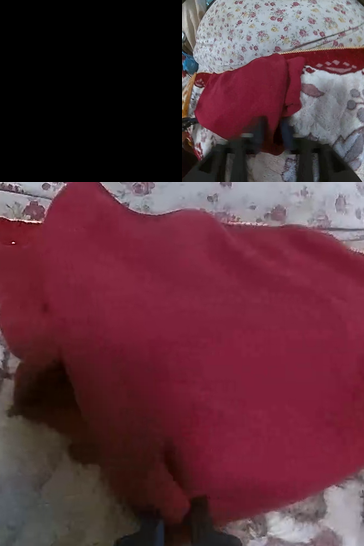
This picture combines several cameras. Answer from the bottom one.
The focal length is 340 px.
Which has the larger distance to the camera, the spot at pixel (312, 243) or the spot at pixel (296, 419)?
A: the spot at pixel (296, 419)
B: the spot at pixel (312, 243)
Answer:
B
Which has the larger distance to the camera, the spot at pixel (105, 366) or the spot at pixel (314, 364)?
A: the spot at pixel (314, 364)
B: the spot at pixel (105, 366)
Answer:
A
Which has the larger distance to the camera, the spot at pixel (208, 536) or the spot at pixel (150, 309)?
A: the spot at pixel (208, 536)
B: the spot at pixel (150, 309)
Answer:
B
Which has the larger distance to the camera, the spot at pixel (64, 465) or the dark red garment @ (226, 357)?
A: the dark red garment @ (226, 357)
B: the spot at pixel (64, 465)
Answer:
A
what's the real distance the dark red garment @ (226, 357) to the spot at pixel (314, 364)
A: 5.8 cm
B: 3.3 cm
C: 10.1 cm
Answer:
A
